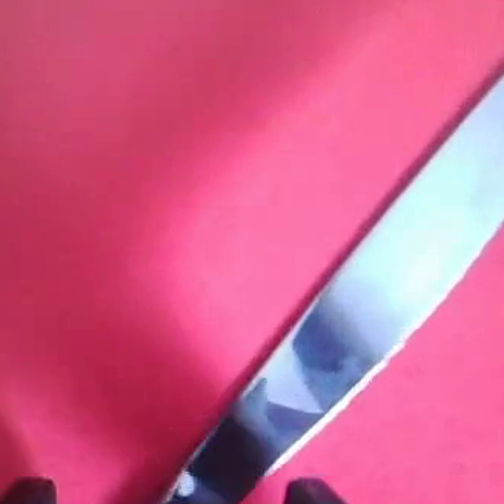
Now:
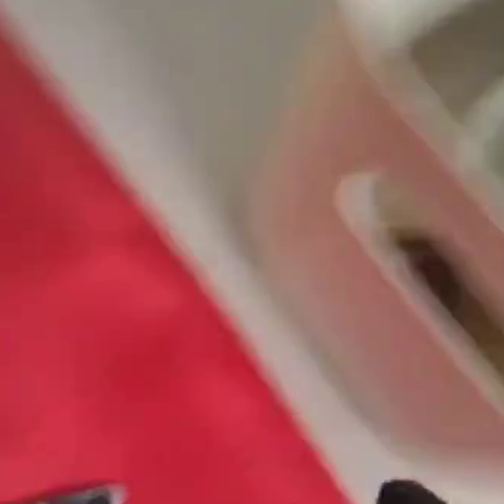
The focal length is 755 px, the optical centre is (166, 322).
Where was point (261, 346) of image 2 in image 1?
out of view
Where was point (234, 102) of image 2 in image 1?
out of view
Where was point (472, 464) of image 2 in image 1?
out of view
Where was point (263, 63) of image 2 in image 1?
out of view
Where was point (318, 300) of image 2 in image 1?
out of view
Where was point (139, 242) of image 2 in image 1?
out of view
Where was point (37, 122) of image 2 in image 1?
out of view
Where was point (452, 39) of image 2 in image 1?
out of view
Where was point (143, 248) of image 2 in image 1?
out of view
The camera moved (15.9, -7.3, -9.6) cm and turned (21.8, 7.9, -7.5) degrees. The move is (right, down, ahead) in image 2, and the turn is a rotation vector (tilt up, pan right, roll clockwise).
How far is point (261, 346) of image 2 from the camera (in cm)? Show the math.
Same point in image 1: out of view, so can't triangulate
Depth ≈ 28.5 cm
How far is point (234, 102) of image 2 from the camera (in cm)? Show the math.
Same point in image 1: out of view, so can't triangulate
Depth ≈ 32.0 cm
